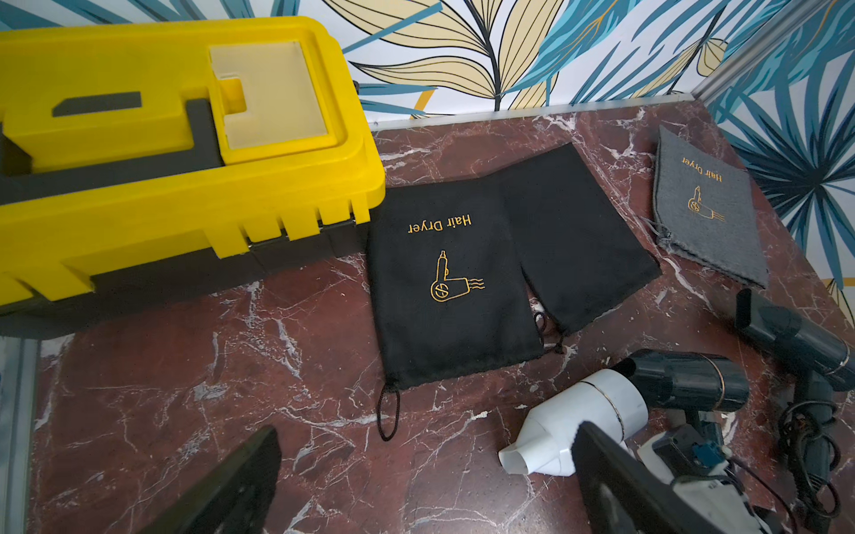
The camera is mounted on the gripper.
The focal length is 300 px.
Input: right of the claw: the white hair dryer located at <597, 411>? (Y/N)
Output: Y.
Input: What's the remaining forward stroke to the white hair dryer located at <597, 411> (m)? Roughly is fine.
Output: 0.14 metres.
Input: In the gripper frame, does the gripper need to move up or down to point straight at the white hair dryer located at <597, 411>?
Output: Down.
